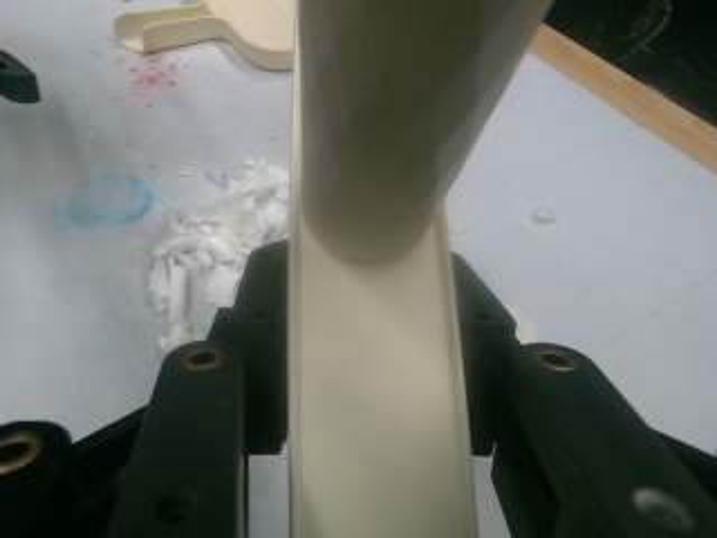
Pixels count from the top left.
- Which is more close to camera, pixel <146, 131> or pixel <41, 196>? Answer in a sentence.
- Pixel <41, 196> is closer.
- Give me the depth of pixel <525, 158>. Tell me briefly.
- Around 14.3 inches.
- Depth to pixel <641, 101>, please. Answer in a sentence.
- The camera is 18.3 inches from pixel <641, 101>.
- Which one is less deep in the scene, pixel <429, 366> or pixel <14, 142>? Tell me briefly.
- Going with pixel <429, 366>.
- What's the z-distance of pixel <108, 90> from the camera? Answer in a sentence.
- The depth is 13.6 inches.
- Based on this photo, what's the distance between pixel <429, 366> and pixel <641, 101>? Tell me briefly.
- Close to 19.2 inches.
